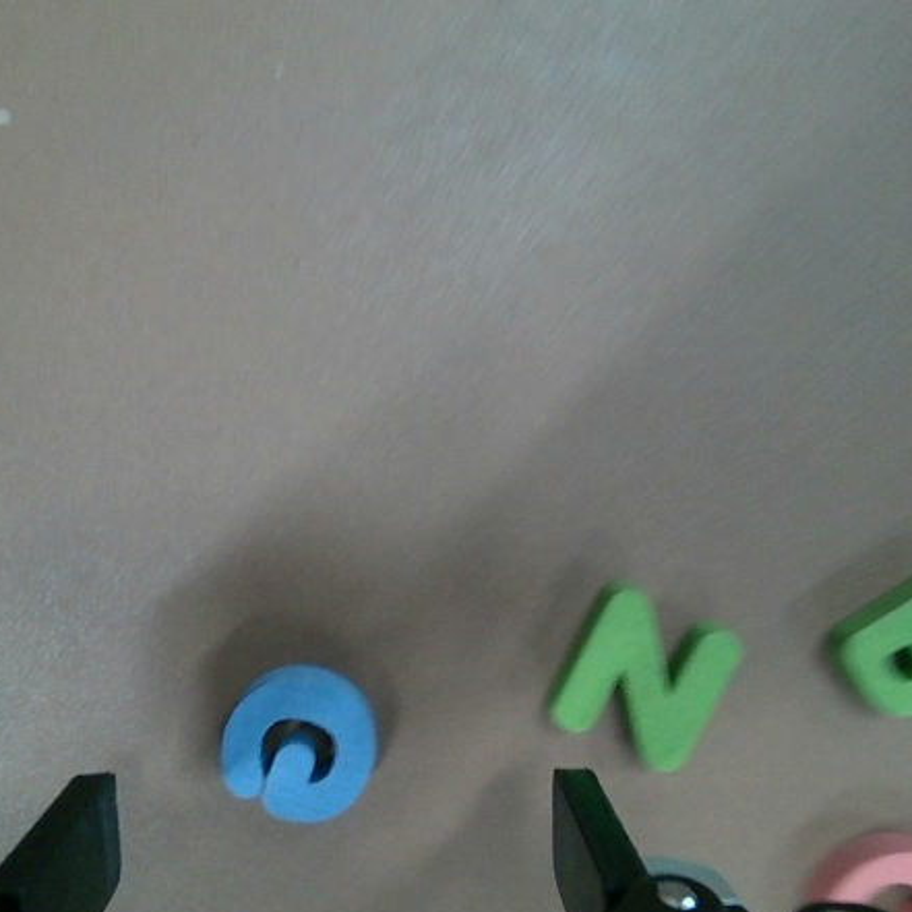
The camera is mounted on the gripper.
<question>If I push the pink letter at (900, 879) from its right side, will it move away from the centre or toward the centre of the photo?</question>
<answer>toward the centre</answer>
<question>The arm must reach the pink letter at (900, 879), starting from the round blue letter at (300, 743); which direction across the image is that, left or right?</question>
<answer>right</answer>
